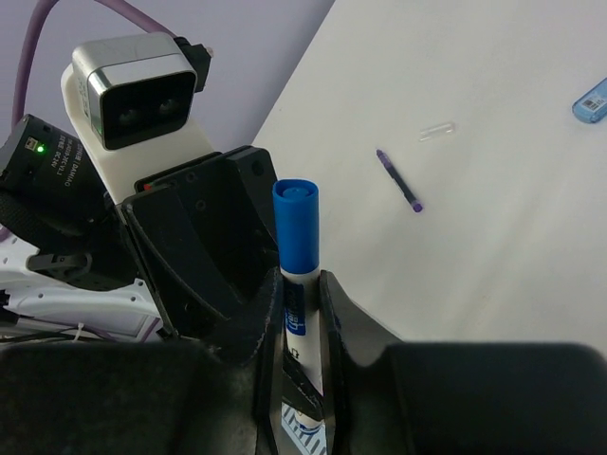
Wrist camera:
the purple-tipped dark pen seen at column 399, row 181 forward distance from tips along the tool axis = 25 centimeters.
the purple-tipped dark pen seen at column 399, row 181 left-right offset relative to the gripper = 11 centimeters to the right.
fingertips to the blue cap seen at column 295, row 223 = 4 centimeters.
